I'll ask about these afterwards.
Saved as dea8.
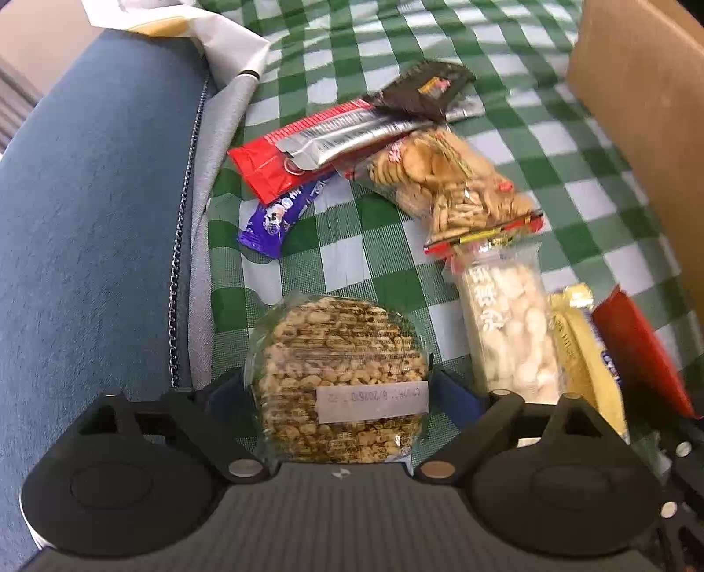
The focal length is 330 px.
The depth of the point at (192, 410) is 0.080 m.
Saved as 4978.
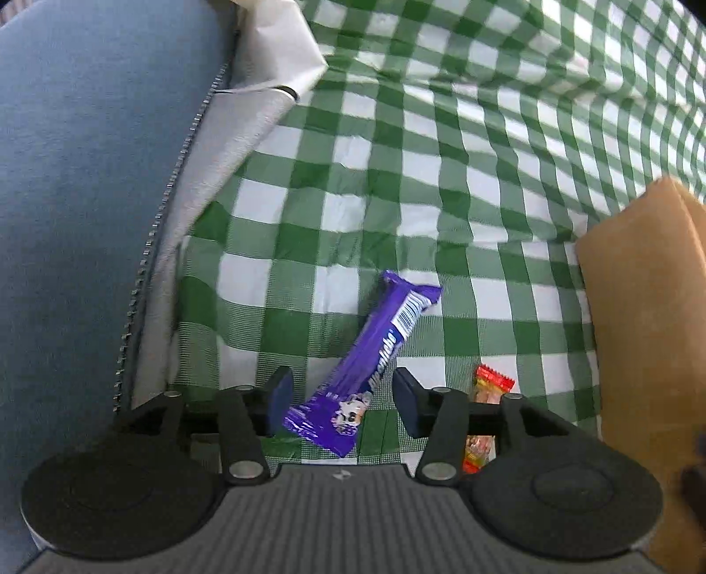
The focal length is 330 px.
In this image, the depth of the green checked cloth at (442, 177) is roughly 0.252 m.
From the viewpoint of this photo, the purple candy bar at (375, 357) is 0.160 m away.
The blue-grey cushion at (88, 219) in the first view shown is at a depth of 0.132 m.
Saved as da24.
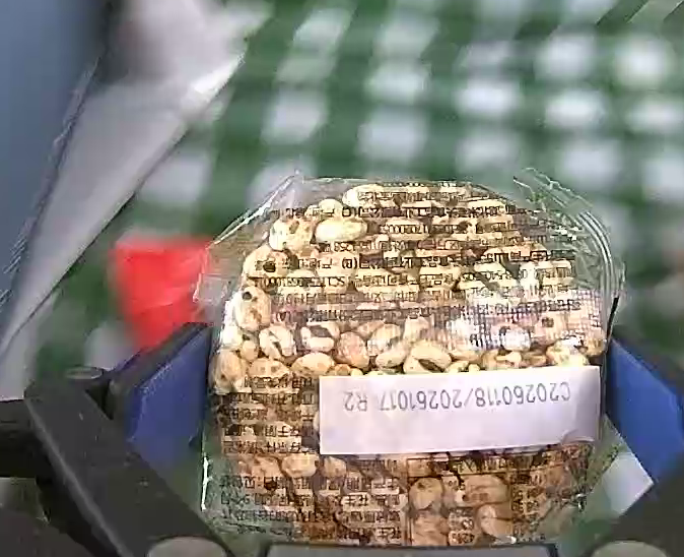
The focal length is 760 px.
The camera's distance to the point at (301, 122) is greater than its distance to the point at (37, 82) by 0.115 m.
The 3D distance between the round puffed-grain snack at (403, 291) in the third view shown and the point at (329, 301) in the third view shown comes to 0.013 m.
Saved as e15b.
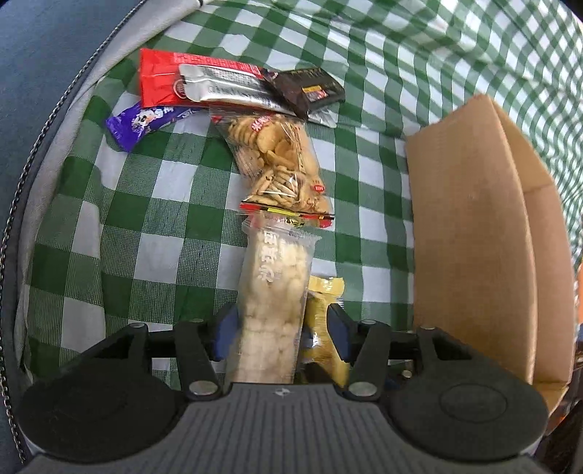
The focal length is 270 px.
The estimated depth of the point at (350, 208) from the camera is 0.246 m.
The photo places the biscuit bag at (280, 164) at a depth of 0.189 m.
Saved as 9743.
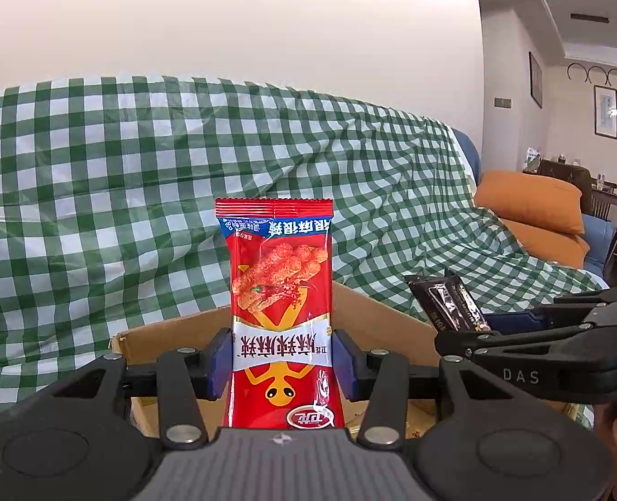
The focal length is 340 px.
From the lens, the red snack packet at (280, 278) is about 0.159 m away.
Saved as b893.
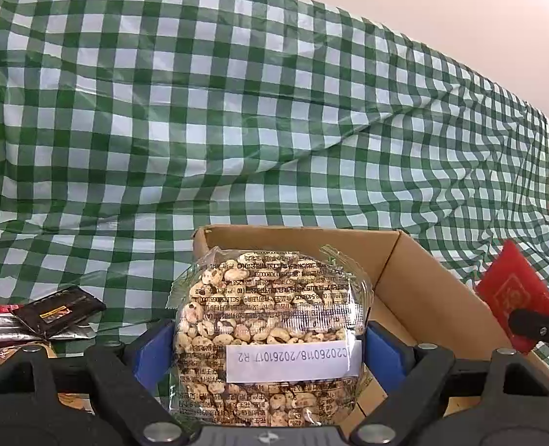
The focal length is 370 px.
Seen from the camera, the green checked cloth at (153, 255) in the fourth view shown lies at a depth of 0.168 m.
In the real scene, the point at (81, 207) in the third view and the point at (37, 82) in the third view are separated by 0.063 m, point to point.
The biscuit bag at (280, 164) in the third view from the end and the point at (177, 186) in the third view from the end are 0.077 m apart.
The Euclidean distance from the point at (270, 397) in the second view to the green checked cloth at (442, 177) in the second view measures 0.225 m.
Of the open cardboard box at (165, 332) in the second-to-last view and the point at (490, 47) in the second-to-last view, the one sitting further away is the point at (490, 47) in the second-to-last view.
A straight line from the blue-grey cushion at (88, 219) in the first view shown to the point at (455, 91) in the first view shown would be 0.253 m long.
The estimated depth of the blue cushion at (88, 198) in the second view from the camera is 0.097 m.
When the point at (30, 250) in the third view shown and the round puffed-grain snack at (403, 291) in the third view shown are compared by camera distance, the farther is the point at (30, 250) in the third view shown.
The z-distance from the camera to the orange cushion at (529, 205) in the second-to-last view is 1.069 m.
